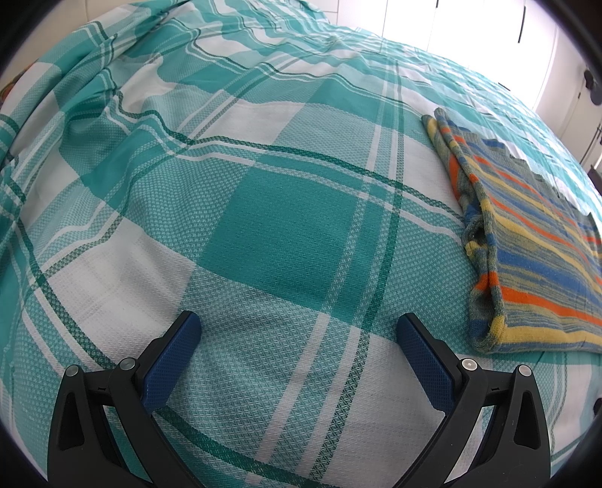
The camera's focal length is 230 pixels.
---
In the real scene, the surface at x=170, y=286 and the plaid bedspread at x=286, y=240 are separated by 2.3 inches, point to point.
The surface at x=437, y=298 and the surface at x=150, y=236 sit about 5.9 inches from each other.
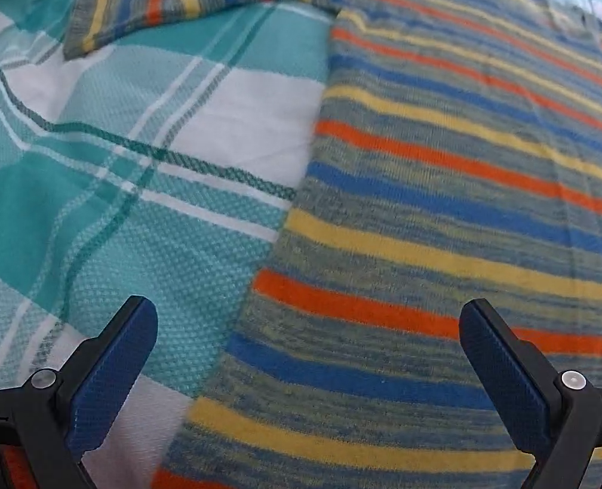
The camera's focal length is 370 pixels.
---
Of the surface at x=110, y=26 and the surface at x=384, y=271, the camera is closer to the surface at x=384, y=271.
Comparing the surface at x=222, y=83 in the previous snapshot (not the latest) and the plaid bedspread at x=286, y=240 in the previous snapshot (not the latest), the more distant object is the surface at x=222, y=83 in the previous snapshot (not the latest).
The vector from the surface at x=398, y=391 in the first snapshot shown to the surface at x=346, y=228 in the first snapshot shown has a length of 3.2 inches.
